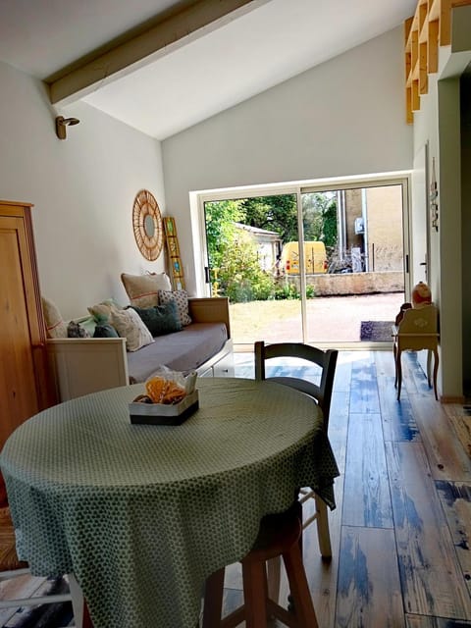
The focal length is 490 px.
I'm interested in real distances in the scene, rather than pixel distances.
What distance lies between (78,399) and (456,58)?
114 inches

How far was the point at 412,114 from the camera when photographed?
4.70 m

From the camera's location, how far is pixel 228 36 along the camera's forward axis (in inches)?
150

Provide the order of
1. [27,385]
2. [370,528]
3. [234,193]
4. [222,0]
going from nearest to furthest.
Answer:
[370,528] < [27,385] < [222,0] < [234,193]

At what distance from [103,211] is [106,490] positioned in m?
3.53

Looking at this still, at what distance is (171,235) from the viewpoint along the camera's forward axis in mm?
5590

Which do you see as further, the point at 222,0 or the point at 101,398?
the point at 222,0

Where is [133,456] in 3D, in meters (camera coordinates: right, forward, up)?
(-0.25, 1.22, -0.35)

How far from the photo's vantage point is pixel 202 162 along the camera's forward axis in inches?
215

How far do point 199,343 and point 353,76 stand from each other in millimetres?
3193

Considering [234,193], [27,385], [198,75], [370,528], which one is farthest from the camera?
[234,193]

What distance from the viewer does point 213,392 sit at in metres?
1.74

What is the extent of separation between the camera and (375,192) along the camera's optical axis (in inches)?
210

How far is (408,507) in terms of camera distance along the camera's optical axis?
2256 mm

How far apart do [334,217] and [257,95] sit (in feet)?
5.05

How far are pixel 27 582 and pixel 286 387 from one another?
1259 mm

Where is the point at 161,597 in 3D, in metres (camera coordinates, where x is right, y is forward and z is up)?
(-0.17, 1.11, -0.64)

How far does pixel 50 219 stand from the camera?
3.54 m

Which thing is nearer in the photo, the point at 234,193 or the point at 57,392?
the point at 57,392

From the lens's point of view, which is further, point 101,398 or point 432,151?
point 432,151

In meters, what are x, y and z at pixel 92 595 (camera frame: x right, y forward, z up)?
(-0.32, 1.10, -0.63)

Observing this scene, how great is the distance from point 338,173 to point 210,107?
4.87 ft

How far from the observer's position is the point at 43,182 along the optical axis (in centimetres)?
346
